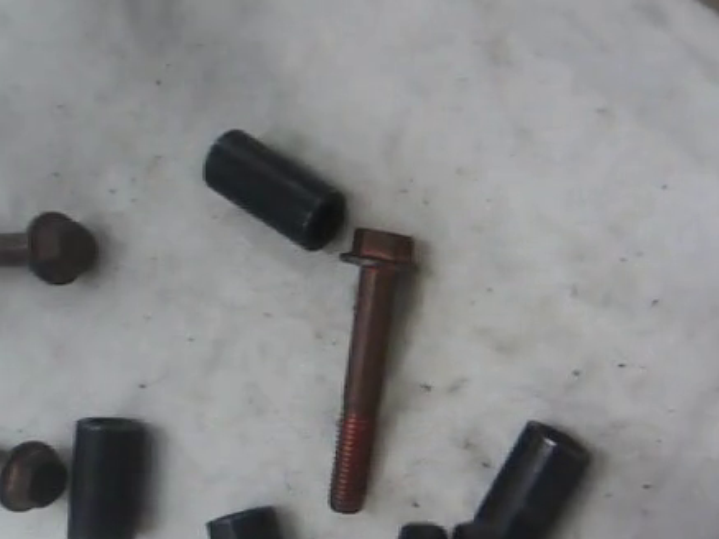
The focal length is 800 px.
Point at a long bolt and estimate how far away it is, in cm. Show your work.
Location: (384, 255)
Edges: (365, 499), (380, 232)
Size in pixels = sqrt((380 - 365)^2 + (499 - 232)^2) = 267 px
Actual size: about 6.9 cm
Distance from the camera = focal length * actual size / size in pixels = 800 * 6.9 / 267 = 20.7 cm
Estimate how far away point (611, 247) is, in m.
0.194
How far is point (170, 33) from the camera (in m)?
0.224
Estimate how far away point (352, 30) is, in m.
0.210
